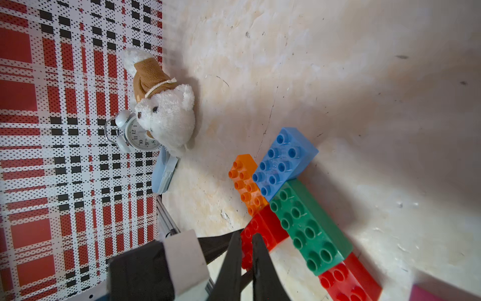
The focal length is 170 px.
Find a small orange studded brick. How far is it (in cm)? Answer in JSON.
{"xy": [244, 166], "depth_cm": 19.6}
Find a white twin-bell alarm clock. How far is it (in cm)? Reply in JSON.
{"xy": [132, 138], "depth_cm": 48.1}
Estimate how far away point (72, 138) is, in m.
0.521
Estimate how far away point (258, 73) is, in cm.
22.2
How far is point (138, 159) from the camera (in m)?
0.648
